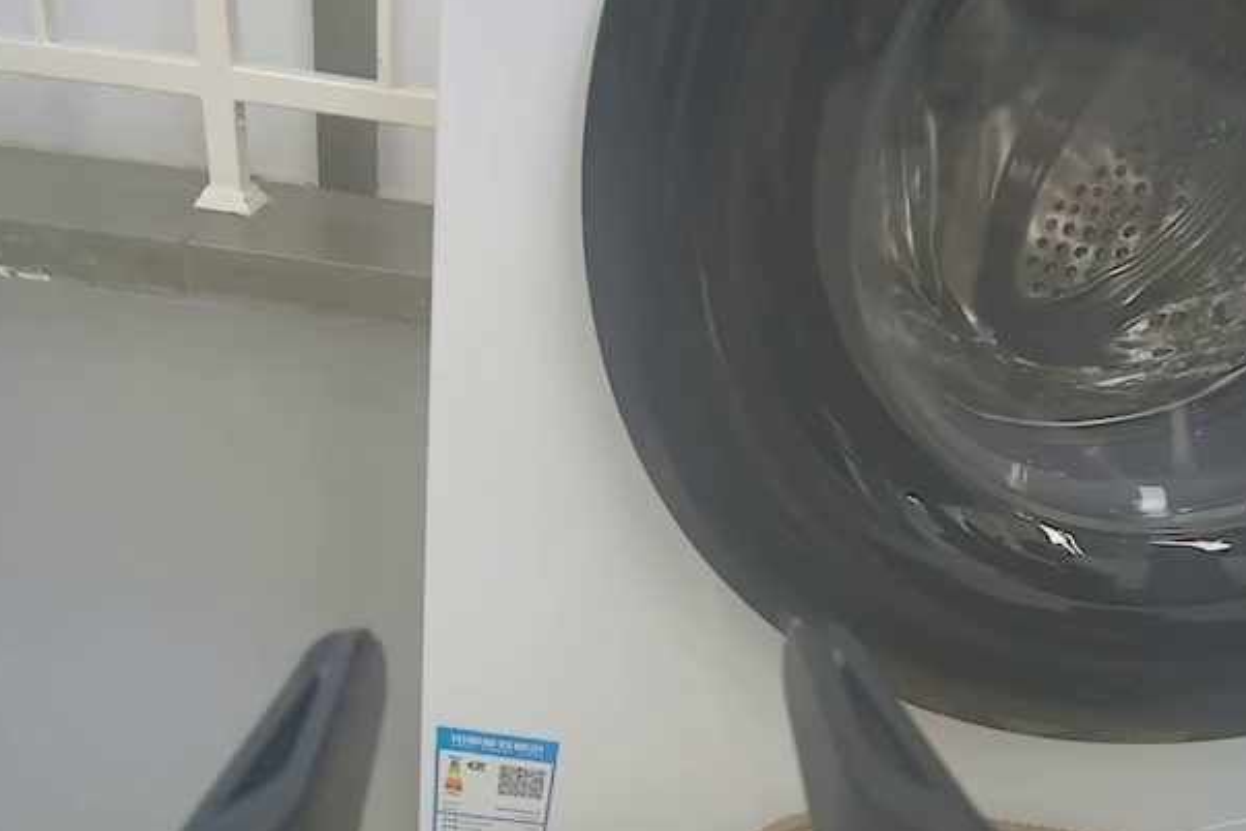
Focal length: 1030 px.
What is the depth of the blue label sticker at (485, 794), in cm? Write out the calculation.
Actual span: about 6.3 cm
Edge pixels: (432, 788), (551, 802)
Apparent span = sqrt((551 - 432)^2 + (802 - 788)^2) = 120 px
Distance from the camera = focal length * actual span / apparent span = 1030 * 6.3 / 120 = 54.1 cm
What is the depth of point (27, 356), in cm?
98.4
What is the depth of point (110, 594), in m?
0.75
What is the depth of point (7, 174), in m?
1.16
